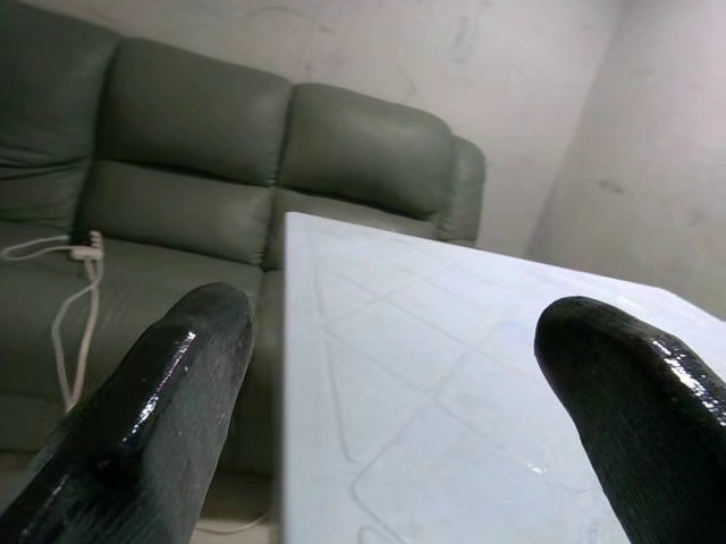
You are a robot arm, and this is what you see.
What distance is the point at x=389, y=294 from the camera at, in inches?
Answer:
19.9
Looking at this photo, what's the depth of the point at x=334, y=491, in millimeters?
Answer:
225
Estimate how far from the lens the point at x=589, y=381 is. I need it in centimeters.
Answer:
8.4
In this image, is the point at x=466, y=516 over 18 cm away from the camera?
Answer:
yes
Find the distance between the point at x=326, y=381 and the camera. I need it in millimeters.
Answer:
312
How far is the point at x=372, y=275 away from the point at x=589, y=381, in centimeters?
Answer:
46.6
